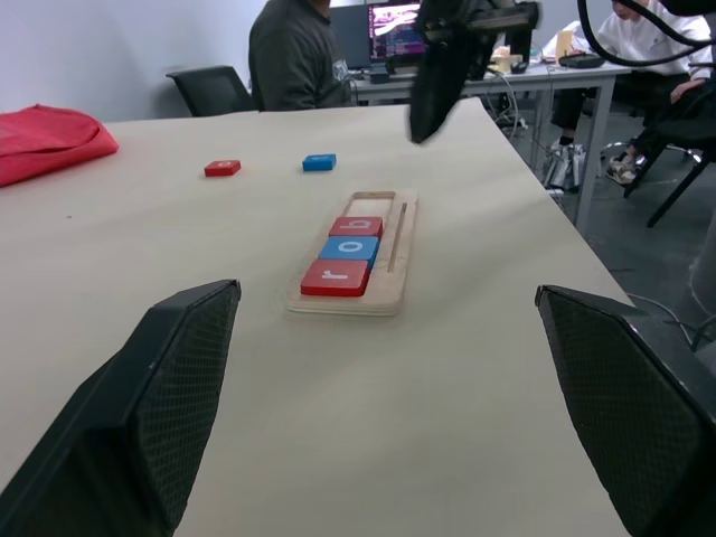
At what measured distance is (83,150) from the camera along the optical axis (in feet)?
1.684

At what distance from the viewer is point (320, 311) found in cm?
20.7

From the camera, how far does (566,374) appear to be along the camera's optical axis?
88 mm

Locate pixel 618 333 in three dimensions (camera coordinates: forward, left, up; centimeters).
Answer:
(7.1, -4.3, -1.0)

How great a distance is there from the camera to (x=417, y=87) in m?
0.292

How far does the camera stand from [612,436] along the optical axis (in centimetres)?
7.1

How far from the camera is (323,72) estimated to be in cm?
99.9

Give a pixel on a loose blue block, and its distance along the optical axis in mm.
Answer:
(318, 162), 416 mm

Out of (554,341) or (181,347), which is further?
(554,341)

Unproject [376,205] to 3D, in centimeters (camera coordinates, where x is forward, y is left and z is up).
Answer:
(31.2, -1.3, 4.7)

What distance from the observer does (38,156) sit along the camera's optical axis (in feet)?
1.545

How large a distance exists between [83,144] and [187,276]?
0.381m

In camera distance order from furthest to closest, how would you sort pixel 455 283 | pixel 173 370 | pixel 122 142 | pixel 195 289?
1. pixel 122 142
2. pixel 455 283
3. pixel 195 289
4. pixel 173 370

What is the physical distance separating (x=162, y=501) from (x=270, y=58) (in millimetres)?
1034

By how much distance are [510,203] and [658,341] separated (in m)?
0.261

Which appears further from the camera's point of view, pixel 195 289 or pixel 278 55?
pixel 278 55

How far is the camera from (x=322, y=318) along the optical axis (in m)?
0.205

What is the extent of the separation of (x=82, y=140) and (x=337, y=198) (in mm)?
370
